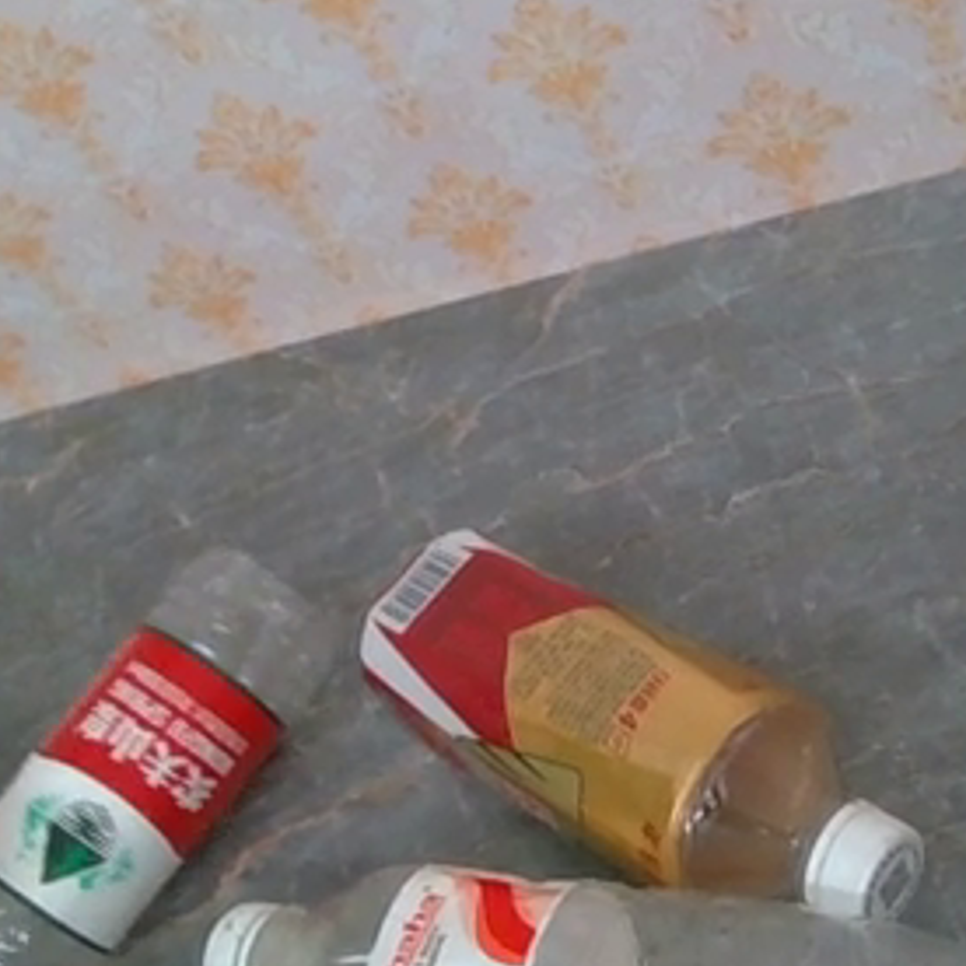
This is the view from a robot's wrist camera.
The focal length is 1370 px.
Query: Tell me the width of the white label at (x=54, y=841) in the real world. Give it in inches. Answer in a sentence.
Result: To fit around the white label at (x=54, y=841), the fingers should spread 1.6 inches.
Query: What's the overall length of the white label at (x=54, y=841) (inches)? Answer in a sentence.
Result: Lengthwise, the white label at (x=54, y=841) comes in at around 2.3 inches.
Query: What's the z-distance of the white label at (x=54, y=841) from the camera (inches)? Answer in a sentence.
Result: From where the picture was taken, the white label at (x=54, y=841) is about 16.8 inches away.
